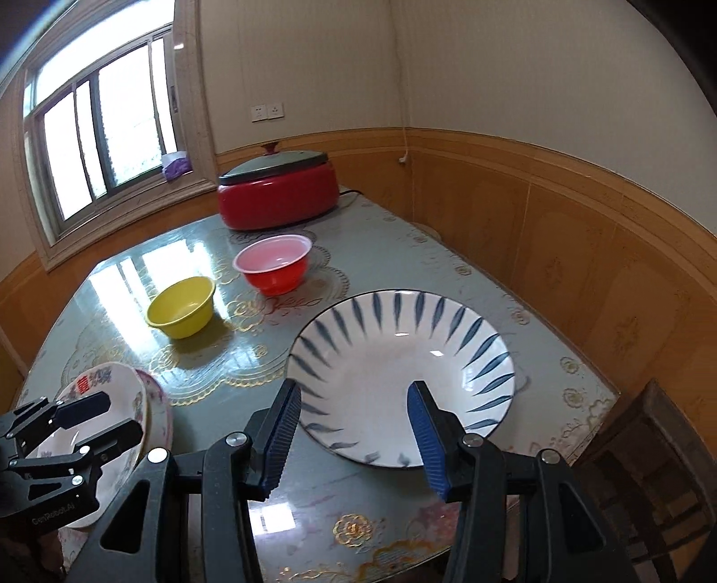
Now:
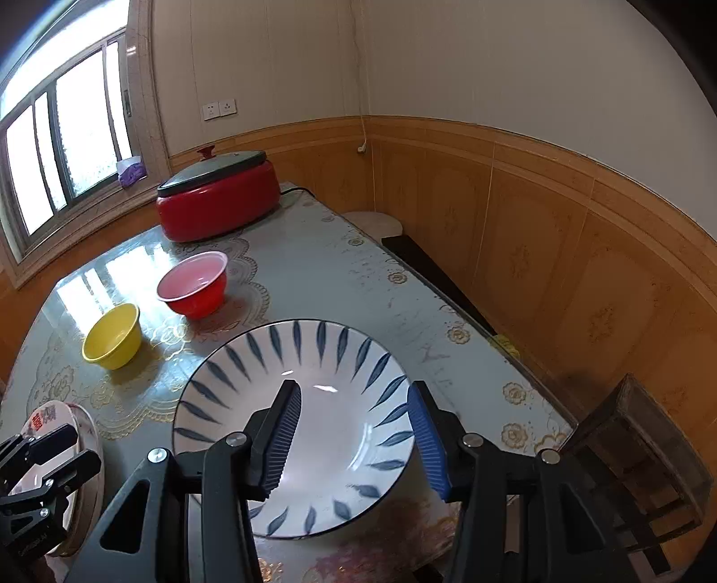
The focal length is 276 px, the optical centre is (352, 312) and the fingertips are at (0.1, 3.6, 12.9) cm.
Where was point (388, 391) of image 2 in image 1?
[481, 349]
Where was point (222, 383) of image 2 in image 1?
[325, 343]
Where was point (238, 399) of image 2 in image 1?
[339, 359]
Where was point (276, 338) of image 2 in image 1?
[378, 305]
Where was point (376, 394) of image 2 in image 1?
[470, 353]
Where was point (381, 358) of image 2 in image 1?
[475, 322]
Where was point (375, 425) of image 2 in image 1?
[471, 379]
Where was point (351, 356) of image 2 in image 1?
[446, 322]
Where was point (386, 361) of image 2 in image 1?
[480, 324]
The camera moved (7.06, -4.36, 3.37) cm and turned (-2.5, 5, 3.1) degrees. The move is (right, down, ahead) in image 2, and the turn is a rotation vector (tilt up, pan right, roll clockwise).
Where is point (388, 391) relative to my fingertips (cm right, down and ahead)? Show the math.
In image 1: (481, 349)
Lens distortion: too large to triangulate
Depth ≈ 20.4 cm
Right of the camera ≈ 2.7 cm
Down from the camera ≈ 6.0 cm
From the fingertips = (right, down, depth) - fingertips = (2.7, 6.0, 20.4) - (0.1, 3.6, 12.9) = (2.6, 2.4, 7.5) cm
If I closed now, would that point be between the fingertips? no
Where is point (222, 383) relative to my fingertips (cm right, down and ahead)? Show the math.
In image 1: (325, 343)
Lens distortion: too large to triangulate
Depth ≈ 22.1 cm
Right of the camera ≈ -11.7 cm
Down from the camera ≈ 6.3 cm
From the fingertips = (right, down, depth) - fingertips = (-11.7, 6.3, 22.1) - (0.1, 3.6, 12.9) = (-11.8, 2.7, 9.2) cm
If I closed now, would that point be between the fingertips? no
